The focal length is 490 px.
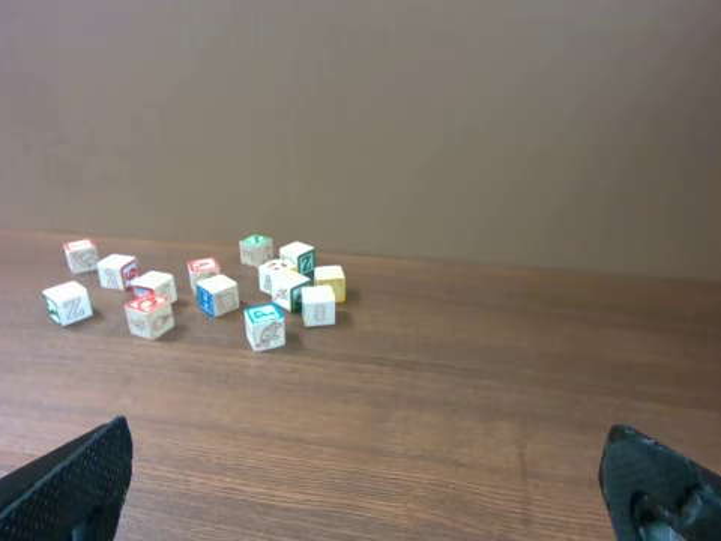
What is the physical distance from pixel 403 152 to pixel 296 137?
13.1 cm

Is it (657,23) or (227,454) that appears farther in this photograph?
(657,23)

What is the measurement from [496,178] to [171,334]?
1.313 ft

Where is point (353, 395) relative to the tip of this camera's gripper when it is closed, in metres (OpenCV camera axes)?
(-0.006, 0.064, 0.290)

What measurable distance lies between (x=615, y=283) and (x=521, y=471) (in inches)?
13.70

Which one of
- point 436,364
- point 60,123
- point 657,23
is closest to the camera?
point 436,364

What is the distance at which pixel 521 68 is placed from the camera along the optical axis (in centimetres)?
52.7

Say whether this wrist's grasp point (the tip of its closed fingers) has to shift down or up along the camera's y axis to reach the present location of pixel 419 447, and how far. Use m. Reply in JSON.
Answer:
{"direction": "down", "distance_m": 0.088}

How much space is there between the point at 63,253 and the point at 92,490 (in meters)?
0.632

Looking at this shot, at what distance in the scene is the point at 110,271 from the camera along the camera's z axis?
53.3cm

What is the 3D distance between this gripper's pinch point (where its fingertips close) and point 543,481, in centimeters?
26.9

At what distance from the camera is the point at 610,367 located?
428 millimetres

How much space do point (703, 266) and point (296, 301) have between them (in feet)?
1.646

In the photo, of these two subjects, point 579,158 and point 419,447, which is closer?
point 419,447

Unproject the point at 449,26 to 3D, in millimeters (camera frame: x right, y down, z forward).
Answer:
(96, -263, 519)

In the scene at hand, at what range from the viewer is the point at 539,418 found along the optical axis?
0.368 meters

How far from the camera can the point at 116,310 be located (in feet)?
1.609

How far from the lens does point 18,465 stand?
316 millimetres

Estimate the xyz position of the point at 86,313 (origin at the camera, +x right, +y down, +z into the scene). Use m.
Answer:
(-0.269, 0.042, 0.480)

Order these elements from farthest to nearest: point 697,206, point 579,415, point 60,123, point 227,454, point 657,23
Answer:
1. point 60,123
2. point 697,206
3. point 657,23
4. point 579,415
5. point 227,454

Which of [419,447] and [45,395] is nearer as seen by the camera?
[419,447]

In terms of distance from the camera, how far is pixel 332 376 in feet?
1.330

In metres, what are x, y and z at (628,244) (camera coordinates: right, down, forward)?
(0.332, -0.033, 0.596)

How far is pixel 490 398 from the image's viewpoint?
0.386 metres

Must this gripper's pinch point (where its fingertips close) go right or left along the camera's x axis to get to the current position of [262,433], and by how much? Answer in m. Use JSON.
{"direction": "left", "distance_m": 0.070}

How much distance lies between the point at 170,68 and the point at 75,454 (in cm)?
59.6

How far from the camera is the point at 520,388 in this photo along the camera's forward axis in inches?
15.71
